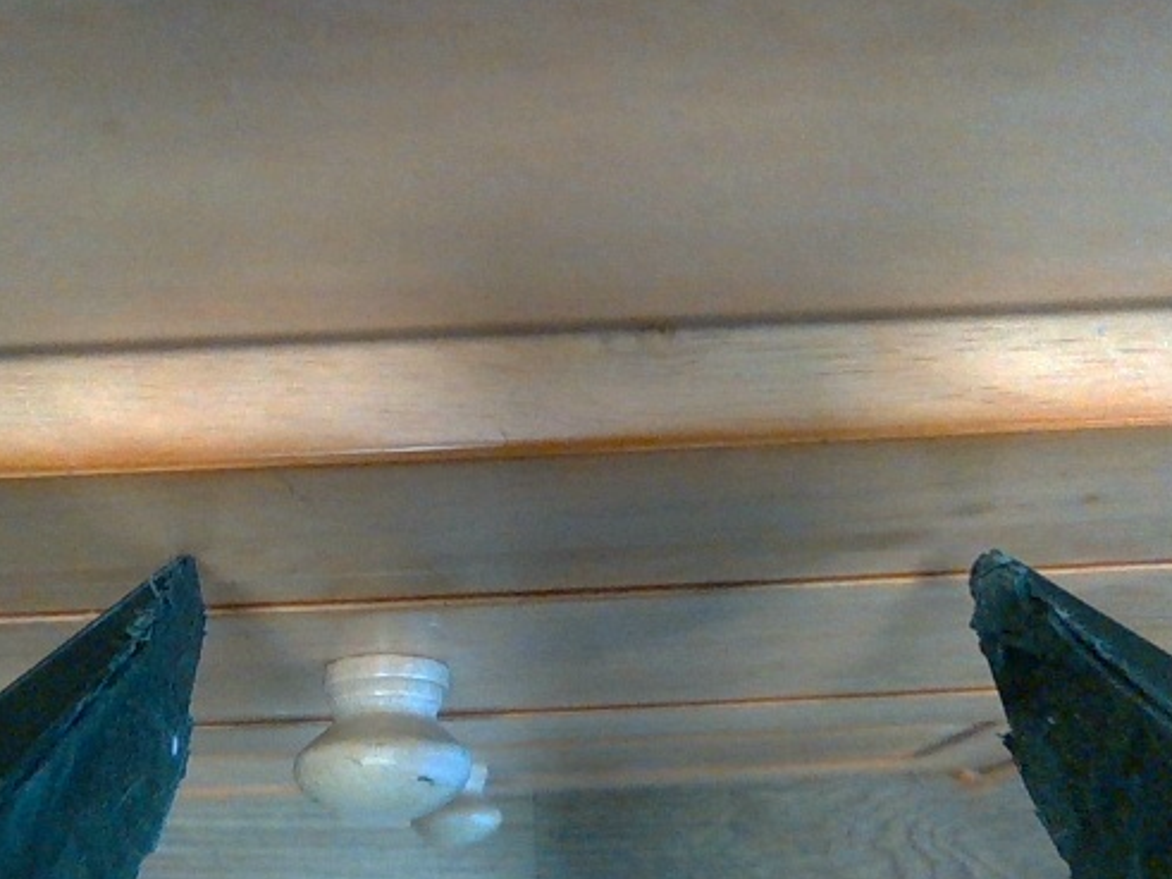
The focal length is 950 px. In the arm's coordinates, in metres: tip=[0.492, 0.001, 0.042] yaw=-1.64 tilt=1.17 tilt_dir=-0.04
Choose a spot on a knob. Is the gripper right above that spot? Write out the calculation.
Knob: pixel (380, 739)
Where the gripper would land: (569, 578)
Offset right in the image ~ -0.022 m
Offset up in the image ~ -0.011 m
Image right, in the arm's axes = (cos(yaw), sin(yaw)) = (cos(-1.64), sin(-1.64)) = (-0.069, -0.998)
Image up, in the arm's axes = (-sin(yaw), cos(yaw)) = (0.998, -0.069)
Move = offset right * image right + offset up * image up = -0.022 * (-0.069, -0.998) + (-0.011) * (0.998, -0.069) = (-0.009, 0.023) m
Target = tip + move = (0.492, 0.001) + (-0.009, 0.023) = (0.483, 0.024) m
Length of the move = sqrt((-0.009)**2 + 0.023**2) = 0.025 m
Lined up (within 0.02 m)? 0.025 >= 0.02, so no
